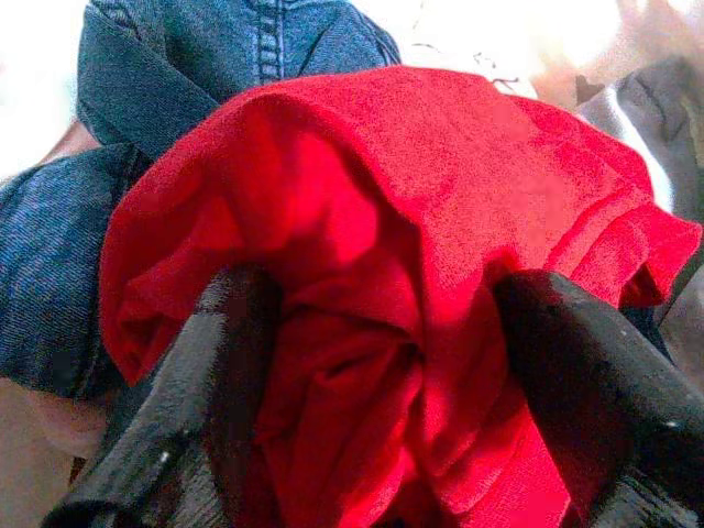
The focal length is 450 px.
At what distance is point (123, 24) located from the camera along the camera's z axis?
0.159m

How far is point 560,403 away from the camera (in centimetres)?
7.6

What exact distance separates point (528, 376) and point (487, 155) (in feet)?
0.172

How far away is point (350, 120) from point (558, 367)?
5.9 centimetres

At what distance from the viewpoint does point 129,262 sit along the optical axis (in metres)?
0.106

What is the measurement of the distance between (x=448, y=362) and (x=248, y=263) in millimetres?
46

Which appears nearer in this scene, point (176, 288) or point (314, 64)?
point (176, 288)

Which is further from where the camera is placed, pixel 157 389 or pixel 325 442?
pixel 325 442

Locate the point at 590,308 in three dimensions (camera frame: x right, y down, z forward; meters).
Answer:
(0.041, 0.008, 0.075)

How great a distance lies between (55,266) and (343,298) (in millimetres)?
86

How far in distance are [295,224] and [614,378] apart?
6.2 cm

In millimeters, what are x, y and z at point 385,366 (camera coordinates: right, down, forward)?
(7, 21, 85)

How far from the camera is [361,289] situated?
0.087m

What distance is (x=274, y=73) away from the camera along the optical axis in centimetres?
18.4

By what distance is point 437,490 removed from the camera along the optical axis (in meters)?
0.087

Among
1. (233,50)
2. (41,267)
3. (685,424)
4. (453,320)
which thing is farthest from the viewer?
(233,50)

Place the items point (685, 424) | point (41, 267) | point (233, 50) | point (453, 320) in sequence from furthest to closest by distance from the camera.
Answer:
point (233, 50) → point (41, 267) → point (453, 320) → point (685, 424)

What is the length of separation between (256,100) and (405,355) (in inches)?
2.29

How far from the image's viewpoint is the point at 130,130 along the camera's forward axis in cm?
15.0

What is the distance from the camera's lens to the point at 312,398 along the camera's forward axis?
90 millimetres

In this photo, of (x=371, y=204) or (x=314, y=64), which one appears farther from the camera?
(x=314, y=64)

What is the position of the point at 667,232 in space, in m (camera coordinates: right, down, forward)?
(0.089, -0.007, 0.125)

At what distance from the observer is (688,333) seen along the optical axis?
15.9cm
